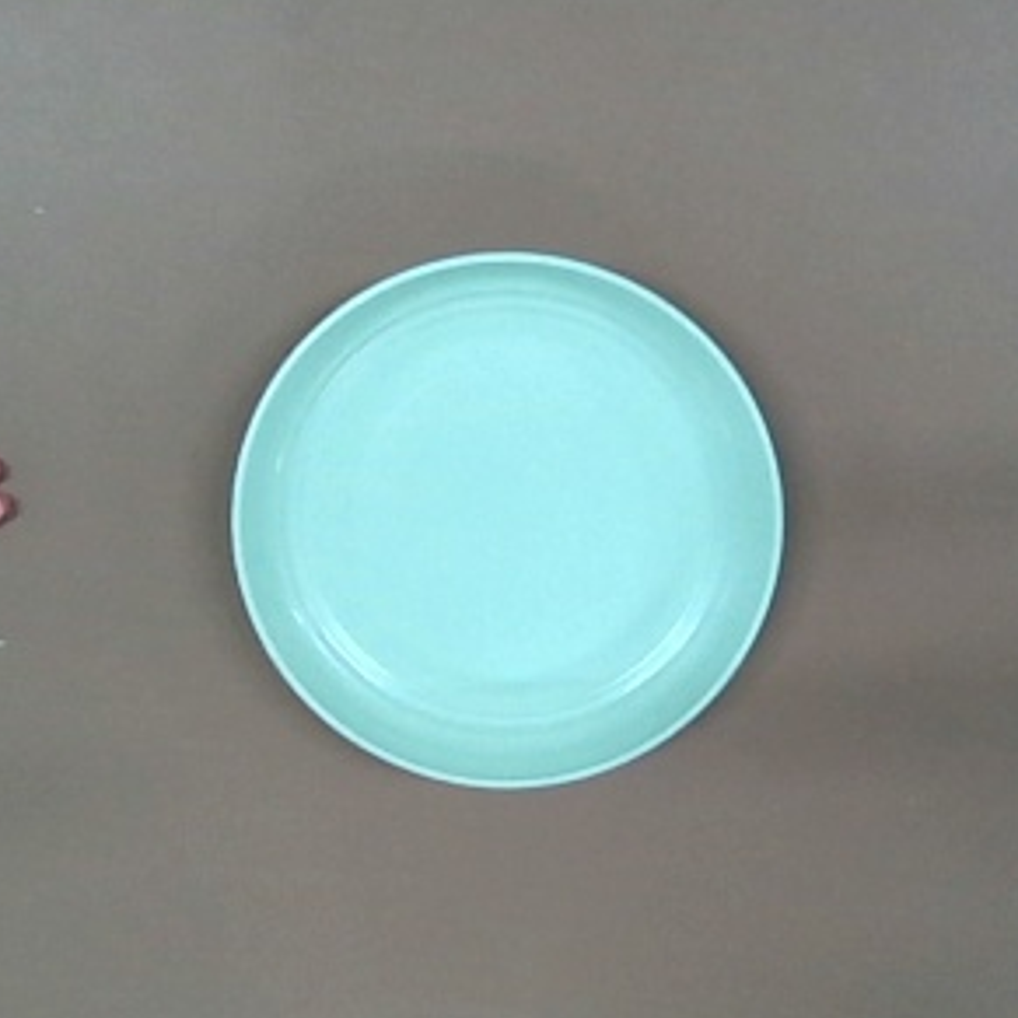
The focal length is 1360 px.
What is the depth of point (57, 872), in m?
0.547
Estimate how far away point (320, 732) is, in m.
0.535
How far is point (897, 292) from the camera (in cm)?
49.9
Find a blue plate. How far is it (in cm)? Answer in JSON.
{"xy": [509, 502], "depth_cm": 50.8}
